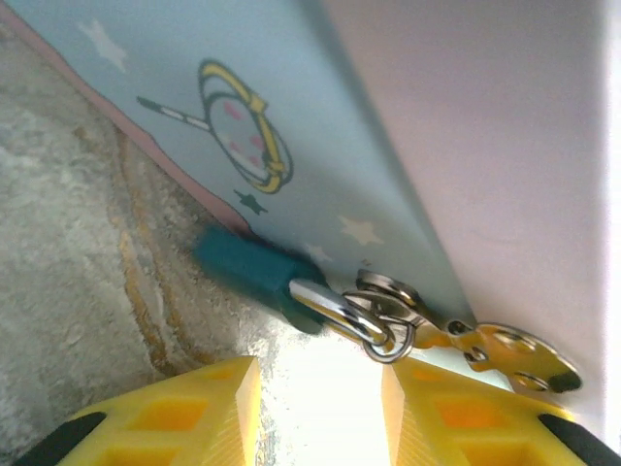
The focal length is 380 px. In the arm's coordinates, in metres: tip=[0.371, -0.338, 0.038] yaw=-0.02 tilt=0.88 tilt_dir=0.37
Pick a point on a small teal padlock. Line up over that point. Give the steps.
Small teal padlock: pixel (255, 272)
Spot straight below the gripper: (269, 353)
Gap right in the picture ≈ -0.018 m
Gap up in the picture ≈ 0.030 m
Picture right, in the arm's axes = (cos(yaw), sin(yaw)) = (cos(-0.02), sin(-0.02)) = (1.000, -0.020)
Picture up, in the arm's axes = (-sin(yaw), cos(yaw)) = (0.020, 1.000)
Move = gap right × picture right + gap up × picture up = -0.018 × (1.000, -0.020) + 0.030 × (0.020, 1.000) = (-0.017, 0.030) m
Goal = tip + move = (0.371, -0.338) + (-0.017, 0.030) = (0.354, -0.308) m
Distance to move = √((-0.017)² + 0.030²) = 0.034 m
Lined up to begin with (within 0.02 m)? 0.034 ≥ 0.02, so no
